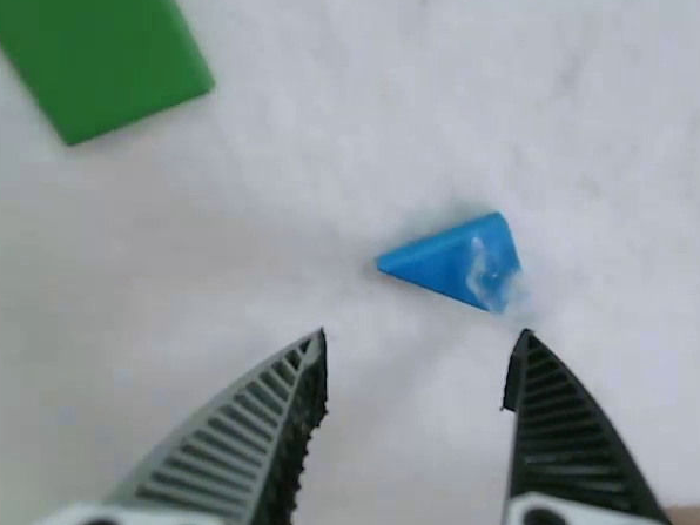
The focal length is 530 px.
1. how far away is the small blue triangle seen at <457, 261> from the camera in this shot
In cm, please. Answer in a sentence.
The small blue triangle seen at <457, 261> has a depth from the camera of 13 centimetres.
2. does the spot at <425, 351> sit closer to the lens than the spot at <546, 85> does
No
3. How far back from the lens is the spot at <130, 486>? In cm, please. Answer in a sentence.
Seen from the camera, the spot at <130, 486> lies at a depth of 8 centimetres.
4. Find the real distance, not the image one, between the spot at <441, 392> and the small blue triangle seen at <457, 261>. In cm, please. Answer in a sentence.
Taking depth into account, the spot at <441, 392> and the small blue triangle seen at <457, 261> are 5 centimetres apart.
5. At what distance from the camera does the spot at <197, 258> appear? In cm, please. Answer in a sentence.
The estimated depth of the spot at <197, 258> from the camera is 14 centimetres.
6. Tell me how far into the scene the spot at <490, 17> sits, measured from the camera. In cm, please. Answer in a sentence.
In this image, the depth of the spot at <490, 17> is roughly 11 centimetres.
7. camera to the spot at <100, 486> distance pls
In cm, please. Answer in a sentence.
Looking through the camera, the spot at <100, 486> is about 18 centimetres away.
8. Distance of the spot at <441, 392> from camera < 10 centimetres?
No
